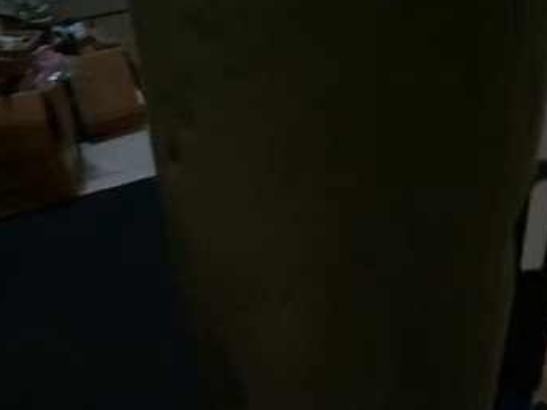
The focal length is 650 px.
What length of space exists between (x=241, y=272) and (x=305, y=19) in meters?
0.021

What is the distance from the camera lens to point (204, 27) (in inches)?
2.11

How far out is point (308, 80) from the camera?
4.7 cm

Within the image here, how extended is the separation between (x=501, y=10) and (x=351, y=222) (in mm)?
18

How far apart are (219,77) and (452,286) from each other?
1.00 inches

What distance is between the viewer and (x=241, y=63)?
49 mm

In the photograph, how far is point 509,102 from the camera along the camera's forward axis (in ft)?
0.159

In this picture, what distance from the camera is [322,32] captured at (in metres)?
0.046

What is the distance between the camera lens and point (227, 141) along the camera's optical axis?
2.02 inches

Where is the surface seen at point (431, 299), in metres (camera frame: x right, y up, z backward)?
(0.013, -0.008, -0.053)

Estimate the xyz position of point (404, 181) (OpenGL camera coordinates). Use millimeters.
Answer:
(10, 2, -49)

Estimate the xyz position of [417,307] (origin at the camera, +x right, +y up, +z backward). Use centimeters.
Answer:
(1.2, -0.9, -5.4)

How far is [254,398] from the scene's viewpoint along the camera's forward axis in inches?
2.42

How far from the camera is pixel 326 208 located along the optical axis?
0.164ft

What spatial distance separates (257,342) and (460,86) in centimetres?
2.8

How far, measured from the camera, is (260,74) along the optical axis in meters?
0.048
